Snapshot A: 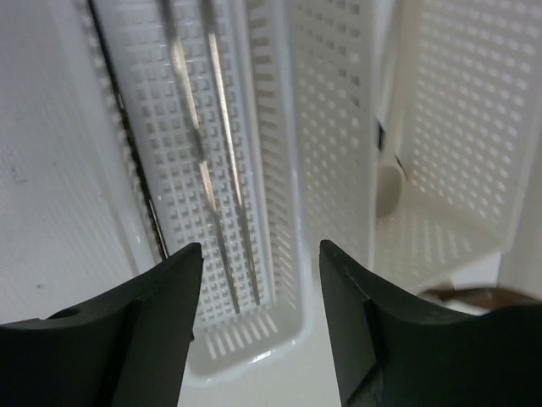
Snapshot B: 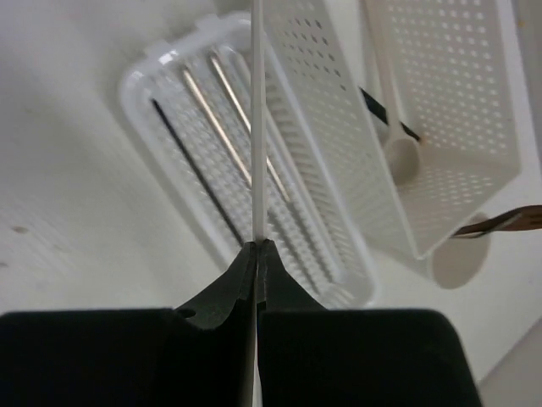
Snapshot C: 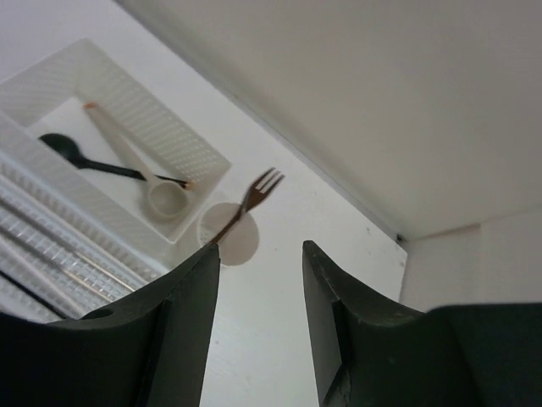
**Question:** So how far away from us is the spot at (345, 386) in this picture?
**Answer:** 6.4 centimetres

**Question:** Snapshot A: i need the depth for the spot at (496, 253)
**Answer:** 21.8 centimetres

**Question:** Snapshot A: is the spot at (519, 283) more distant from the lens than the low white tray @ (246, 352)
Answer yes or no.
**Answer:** Yes

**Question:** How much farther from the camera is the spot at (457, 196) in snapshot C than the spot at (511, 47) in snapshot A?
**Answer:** 36.2 centimetres

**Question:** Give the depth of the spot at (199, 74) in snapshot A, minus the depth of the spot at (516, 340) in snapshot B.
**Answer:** -33.7 centimetres

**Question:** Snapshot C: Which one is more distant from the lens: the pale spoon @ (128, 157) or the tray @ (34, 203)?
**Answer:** The pale spoon

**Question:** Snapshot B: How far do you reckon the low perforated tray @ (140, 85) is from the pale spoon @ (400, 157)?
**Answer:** 22.4 centimetres

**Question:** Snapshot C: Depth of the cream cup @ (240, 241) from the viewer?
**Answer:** 40.1 centimetres

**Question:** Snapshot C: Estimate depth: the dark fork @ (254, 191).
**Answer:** 37.7 centimetres

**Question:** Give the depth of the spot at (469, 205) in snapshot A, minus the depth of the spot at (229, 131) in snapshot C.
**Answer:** -27.6 centimetres

